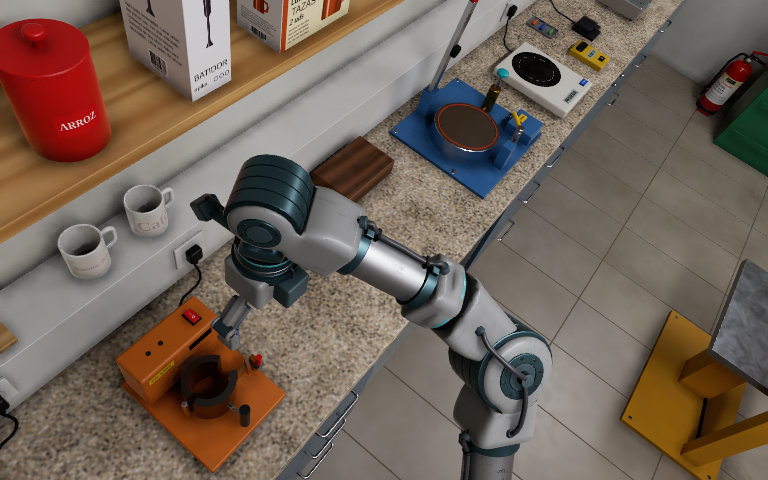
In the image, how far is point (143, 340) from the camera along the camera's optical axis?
43.67 inches

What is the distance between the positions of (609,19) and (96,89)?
244.0 centimetres

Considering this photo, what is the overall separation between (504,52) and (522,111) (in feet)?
1.353

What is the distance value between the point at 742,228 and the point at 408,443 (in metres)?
2.471

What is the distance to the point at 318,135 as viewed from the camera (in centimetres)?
151.0

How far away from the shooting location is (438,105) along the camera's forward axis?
1.920m

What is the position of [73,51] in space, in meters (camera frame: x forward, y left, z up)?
(0.648, 0.366, 0.222)

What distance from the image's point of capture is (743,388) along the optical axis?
2.599 meters

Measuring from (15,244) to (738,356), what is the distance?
7.544ft

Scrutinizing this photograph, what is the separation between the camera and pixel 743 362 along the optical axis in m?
2.039

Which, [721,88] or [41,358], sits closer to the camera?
[41,358]

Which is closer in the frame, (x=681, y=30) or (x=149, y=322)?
(x=149, y=322)

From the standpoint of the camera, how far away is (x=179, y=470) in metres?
1.136

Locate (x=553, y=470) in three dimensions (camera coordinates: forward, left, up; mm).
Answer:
(2218, -684, -930)

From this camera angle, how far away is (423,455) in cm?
214.6

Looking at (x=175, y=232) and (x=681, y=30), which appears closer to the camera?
(x=175, y=232)

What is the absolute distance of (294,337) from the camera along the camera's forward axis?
53.11 inches

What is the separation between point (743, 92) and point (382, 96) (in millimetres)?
3435

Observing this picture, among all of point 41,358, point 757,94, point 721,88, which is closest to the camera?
point 41,358

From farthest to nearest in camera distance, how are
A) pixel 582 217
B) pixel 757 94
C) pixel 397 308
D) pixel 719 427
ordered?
1. pixel 757 94
2. pixel 582 217
3. pixel 719 427
4. pixel 397 308

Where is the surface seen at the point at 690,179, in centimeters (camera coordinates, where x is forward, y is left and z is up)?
(342.0, -190.6, 37.6)

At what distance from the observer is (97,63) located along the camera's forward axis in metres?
0.844

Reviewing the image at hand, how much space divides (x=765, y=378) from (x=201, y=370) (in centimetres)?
199.1
